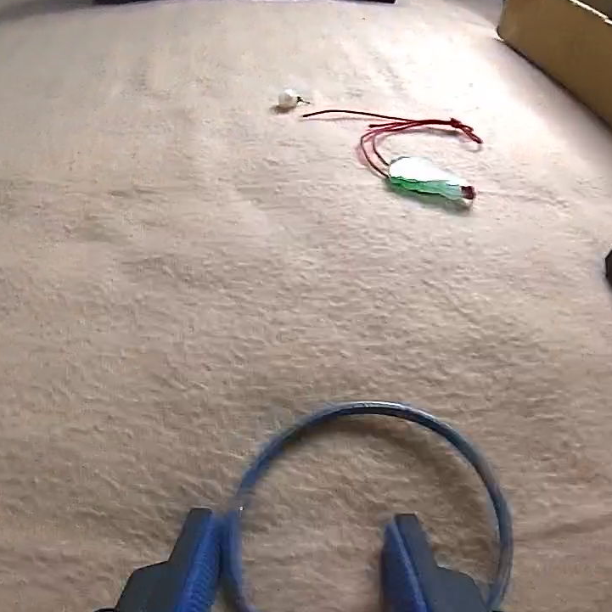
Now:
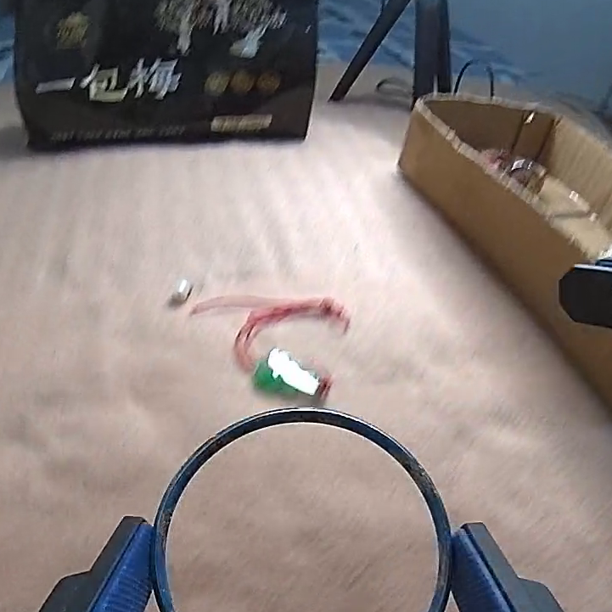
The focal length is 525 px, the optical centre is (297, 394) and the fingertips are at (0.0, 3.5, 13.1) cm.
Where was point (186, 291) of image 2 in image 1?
[294, 98]
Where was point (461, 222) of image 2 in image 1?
[568, 82]
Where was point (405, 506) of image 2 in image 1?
[578, 327]
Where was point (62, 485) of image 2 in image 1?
[146, 280]
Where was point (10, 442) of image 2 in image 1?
[75, 239]
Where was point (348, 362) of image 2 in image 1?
[487, 177]
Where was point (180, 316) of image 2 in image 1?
[289, 120]
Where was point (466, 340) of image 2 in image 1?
[598, 180]
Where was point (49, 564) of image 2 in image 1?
[124, 374]
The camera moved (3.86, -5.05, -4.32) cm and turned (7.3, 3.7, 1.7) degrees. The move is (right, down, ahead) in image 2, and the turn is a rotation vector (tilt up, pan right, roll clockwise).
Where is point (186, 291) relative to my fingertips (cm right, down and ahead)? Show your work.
Match in image 1: (294, 98)
Lens distortion: too large to triangulate
Depth by eye ≈ 26.7 cm
Right of the camera ≈ -5.8 cm
Down from the camera ≈ -5.4 cm
From the fingertips = (right, down, depth) − fingertips = (-5.8, -5.4, 26.7) − (0.0, 3.5, 13.1) = (-5.8, -8.9, 13.6) cm
Between the fingers? no
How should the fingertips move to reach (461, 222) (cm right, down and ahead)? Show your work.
Match in image 1: (568, 82)
Lens distortion: too large to triangulate
Depth by eye ≈ 32.5 cm
Right of the camera ≈ 10.9 cm
Down from the camera ≈ -11.5 cm
From the fingertips = (right, down, depth) − fingertips = (10.9, -11.5, 32.5) − (0.0, 3.5, 13.1) = (10.9, -15.0, 19.4) cm
Between the fingers? no
